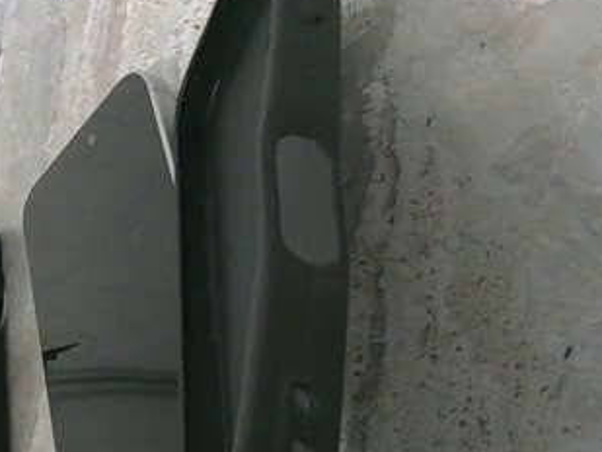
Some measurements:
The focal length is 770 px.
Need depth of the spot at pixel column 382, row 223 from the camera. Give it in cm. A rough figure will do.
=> about 15 centimetres
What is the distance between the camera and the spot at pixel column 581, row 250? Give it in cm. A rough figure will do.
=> about 12 centimetres
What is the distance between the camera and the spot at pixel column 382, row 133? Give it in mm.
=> about 152 millimetres
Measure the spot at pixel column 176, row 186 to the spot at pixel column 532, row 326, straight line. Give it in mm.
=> about 89 millimetres
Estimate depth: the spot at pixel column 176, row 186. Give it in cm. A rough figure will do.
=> about 18 centimetres
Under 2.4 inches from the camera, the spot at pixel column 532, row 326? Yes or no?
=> no
